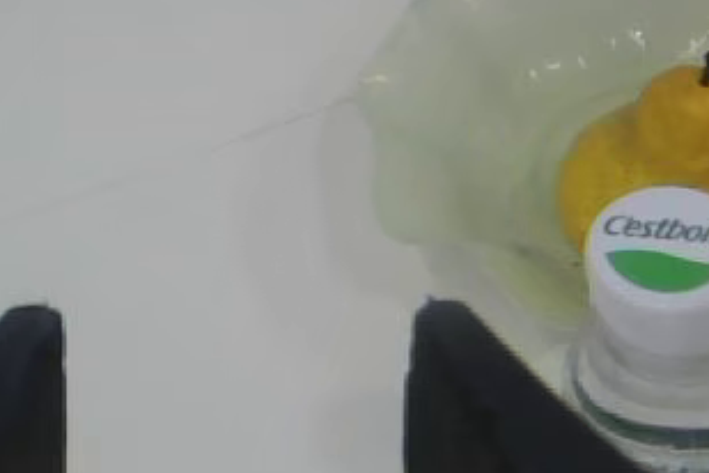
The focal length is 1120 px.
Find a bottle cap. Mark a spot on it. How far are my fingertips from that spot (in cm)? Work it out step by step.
Where the fingertips would meet: at (233, 384), depth ≈ 12.0 cm
Bottle cap: at (666, 251), depth ≈ 22.4 cm
Forward = object depth − fingertip depth = 22.4 − 12.0 = 10.4 cm
Right of the fingertips ≈ 8.8 cm
Down from the fingertips ≈ 0.1 cm
Total distance = √(forward² + right² + down²) = √(10.4² + 8.8² + 0.1²) = 13.6 cm
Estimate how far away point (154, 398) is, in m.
0.457
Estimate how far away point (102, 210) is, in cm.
54.3
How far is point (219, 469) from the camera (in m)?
0.425
